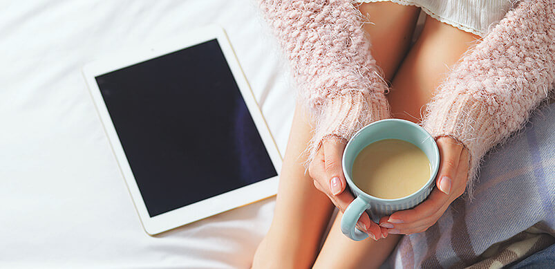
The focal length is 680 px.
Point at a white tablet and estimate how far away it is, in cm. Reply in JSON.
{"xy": [184, 128], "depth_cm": 86.7}
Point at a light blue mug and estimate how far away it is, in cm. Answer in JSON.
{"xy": [375, 202], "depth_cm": 56.8}
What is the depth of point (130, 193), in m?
0.83
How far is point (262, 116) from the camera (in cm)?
86.6
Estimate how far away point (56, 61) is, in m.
0.90
